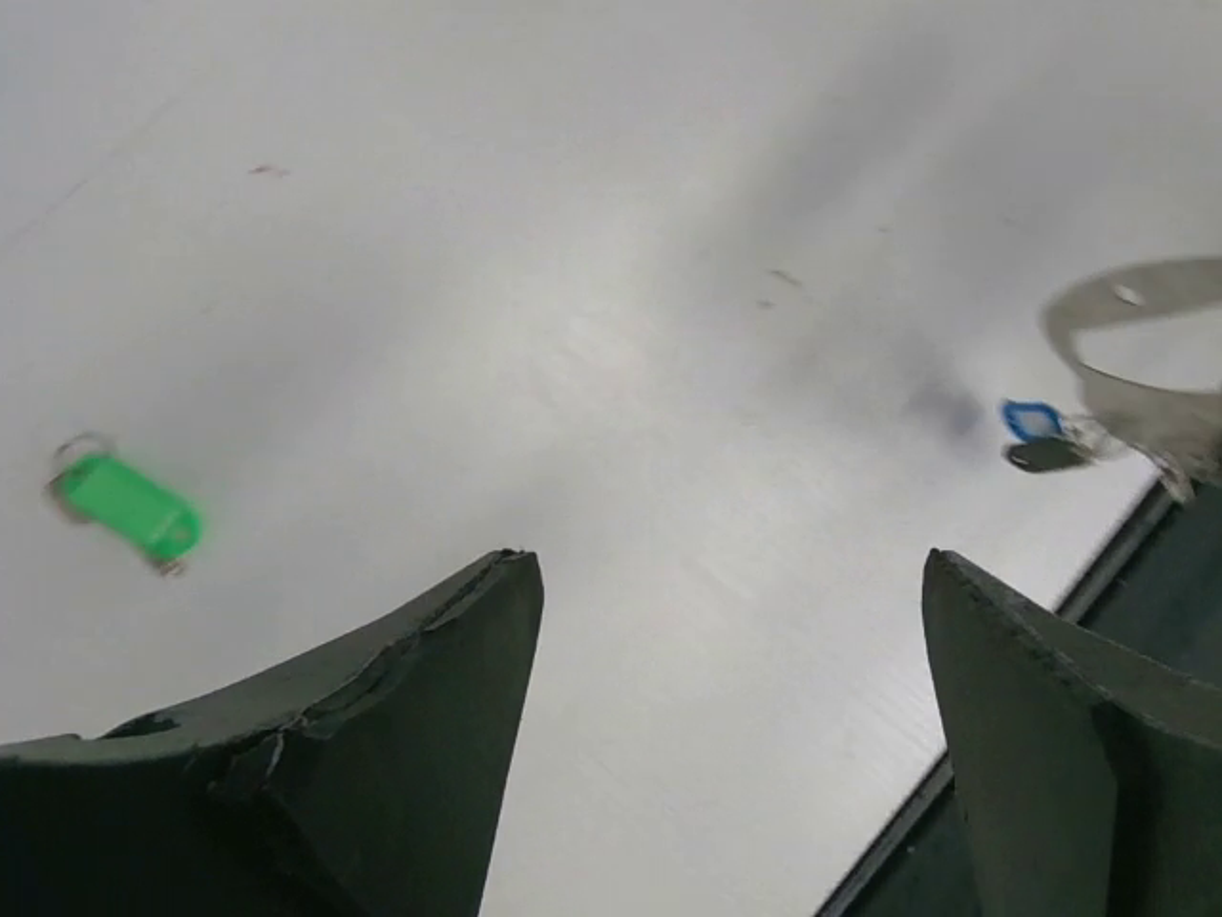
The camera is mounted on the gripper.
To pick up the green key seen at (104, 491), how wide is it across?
2.4 centimeters, roughly.
